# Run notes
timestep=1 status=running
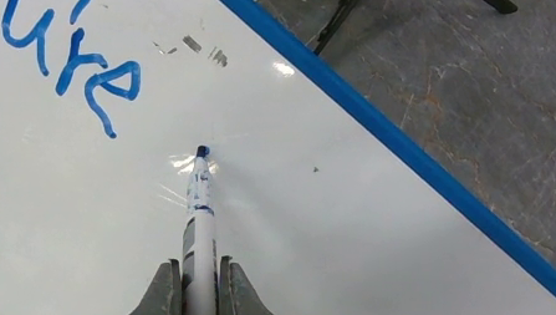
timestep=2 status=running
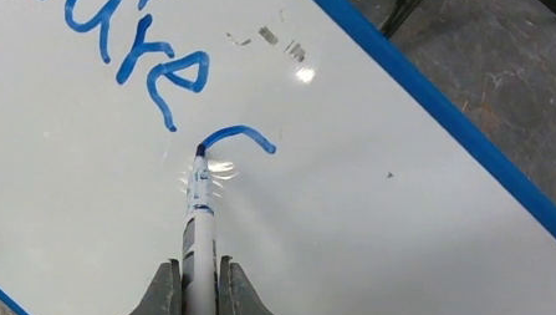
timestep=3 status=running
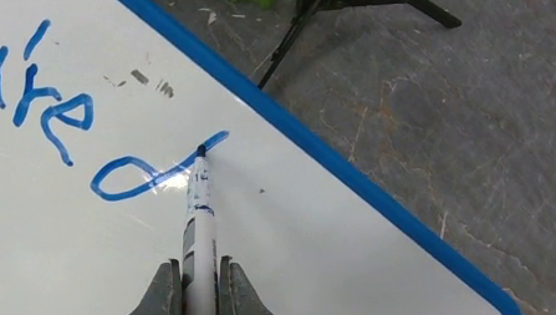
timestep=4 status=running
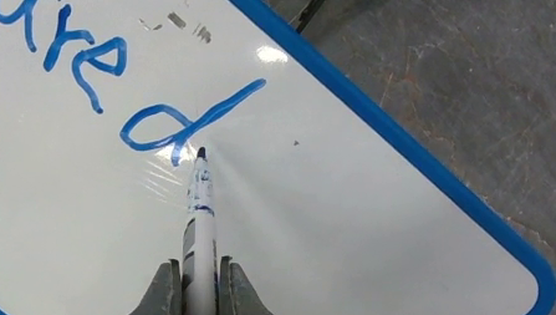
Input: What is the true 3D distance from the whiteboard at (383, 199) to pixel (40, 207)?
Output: Approximately 144 mm
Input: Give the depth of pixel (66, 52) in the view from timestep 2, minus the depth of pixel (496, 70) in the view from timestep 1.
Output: -191 mm
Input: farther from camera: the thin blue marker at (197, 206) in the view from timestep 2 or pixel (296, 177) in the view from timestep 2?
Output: Pixel (296, 177) in the view from timestep 2
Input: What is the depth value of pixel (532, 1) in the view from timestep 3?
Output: Approximately 421 mm
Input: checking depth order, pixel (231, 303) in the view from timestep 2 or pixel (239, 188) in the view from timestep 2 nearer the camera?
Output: Pixel (231, 303) in the view from timestep 2
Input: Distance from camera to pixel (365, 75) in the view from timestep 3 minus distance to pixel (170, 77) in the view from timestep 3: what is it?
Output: Approximately 196 mm
